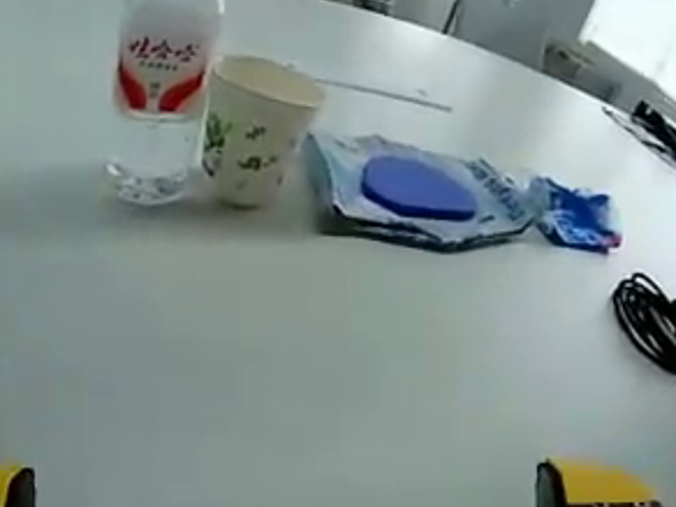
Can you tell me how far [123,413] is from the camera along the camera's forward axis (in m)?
0.177

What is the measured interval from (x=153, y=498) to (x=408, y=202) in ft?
0.891

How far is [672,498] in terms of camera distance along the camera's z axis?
236 millimetres

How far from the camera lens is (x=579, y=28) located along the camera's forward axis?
103.58 inches

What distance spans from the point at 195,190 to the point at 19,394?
0.179 meters

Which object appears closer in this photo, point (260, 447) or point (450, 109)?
point (260, 447)

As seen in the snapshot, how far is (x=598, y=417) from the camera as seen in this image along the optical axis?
0.272 meters

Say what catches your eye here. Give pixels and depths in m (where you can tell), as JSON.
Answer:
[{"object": "broad white bench", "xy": [109, 401], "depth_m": 0.178}, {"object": "coiled black cable", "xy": [656, 325]}, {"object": "red label", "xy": [160, 59], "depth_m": 0.218}, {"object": "small blue packet", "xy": [577, 216], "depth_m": 0.485}]

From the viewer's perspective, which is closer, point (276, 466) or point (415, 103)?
point (276, 466)

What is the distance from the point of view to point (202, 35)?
0.223 m

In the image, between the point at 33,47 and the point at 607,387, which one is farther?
the point at 33,47

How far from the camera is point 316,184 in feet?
1.177

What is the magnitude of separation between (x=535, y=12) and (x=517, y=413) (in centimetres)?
346.8

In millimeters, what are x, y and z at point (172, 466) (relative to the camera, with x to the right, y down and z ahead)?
(-63, 83, 169)

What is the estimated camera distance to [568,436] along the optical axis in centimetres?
25.2

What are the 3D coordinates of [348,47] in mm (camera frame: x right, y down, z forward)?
(22, -327, 731)

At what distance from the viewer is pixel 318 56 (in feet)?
2.077

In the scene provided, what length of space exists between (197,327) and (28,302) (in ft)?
0.277
